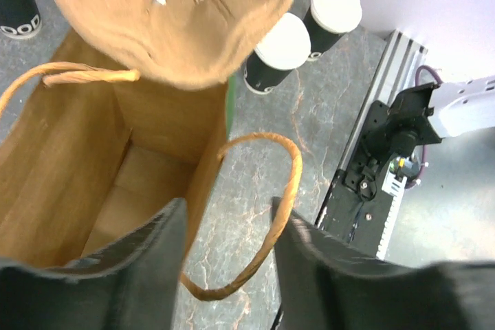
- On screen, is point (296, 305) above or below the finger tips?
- below
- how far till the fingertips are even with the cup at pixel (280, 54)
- 311 millimetres
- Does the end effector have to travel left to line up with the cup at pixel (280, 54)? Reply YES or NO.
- NO
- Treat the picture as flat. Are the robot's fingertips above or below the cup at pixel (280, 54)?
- below
